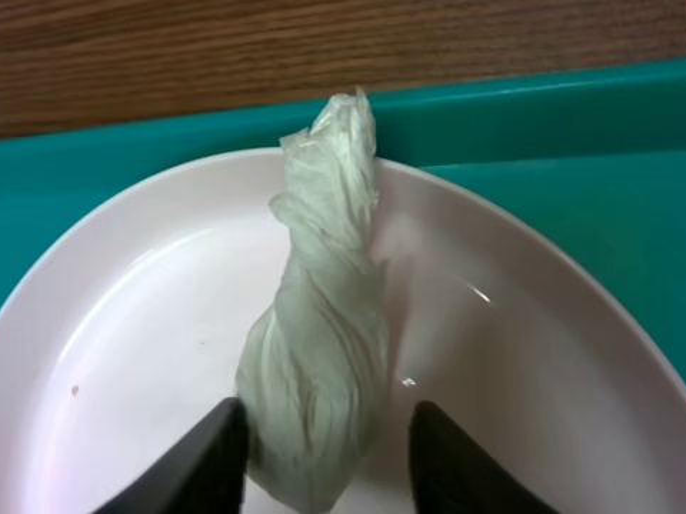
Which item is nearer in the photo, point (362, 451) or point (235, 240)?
point (362, 451)

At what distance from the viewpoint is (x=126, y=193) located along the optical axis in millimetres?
118

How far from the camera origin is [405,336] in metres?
0.11

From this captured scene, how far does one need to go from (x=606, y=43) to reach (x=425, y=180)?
6.6 cm

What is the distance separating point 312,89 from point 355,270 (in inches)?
2.78

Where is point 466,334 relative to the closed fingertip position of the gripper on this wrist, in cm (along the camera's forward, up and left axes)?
(1.4, 1.6, -3.2)

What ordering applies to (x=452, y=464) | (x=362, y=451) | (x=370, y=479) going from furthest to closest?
1. (x=370, y=479)
2. (x=362, y=451)
3. (x=452, y=464)

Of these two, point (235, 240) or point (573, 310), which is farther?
point (235, 240)

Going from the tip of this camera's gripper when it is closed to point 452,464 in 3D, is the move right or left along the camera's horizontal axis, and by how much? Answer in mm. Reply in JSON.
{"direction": "right", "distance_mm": 19}

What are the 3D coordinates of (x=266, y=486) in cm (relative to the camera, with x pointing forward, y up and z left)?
(9.2, -4.6, 1.5)

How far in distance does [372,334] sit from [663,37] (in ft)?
0.34

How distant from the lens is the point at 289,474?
0.09 meters

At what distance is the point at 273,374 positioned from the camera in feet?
0.29

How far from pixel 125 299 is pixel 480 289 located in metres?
0.10

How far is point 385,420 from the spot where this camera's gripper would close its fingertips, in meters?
0.02

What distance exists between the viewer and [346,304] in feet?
0.30

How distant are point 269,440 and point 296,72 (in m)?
0.10

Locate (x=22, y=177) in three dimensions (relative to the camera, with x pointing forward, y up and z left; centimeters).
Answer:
(15.3, 2.7, 11.0)

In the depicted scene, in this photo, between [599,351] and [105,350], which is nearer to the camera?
[599,351]

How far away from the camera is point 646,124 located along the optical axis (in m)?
0.11

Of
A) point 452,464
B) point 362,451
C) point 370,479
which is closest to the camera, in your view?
point 452,464

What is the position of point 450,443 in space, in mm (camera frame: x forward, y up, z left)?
(73, -29, -17)

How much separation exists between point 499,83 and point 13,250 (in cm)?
16.4

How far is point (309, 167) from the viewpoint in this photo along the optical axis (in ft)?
0.31

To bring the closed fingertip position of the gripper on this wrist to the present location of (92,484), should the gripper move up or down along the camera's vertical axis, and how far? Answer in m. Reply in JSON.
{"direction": "down", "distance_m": 0.031}

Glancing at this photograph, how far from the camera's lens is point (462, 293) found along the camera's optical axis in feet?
0.36

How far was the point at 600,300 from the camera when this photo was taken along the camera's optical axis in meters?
0.09
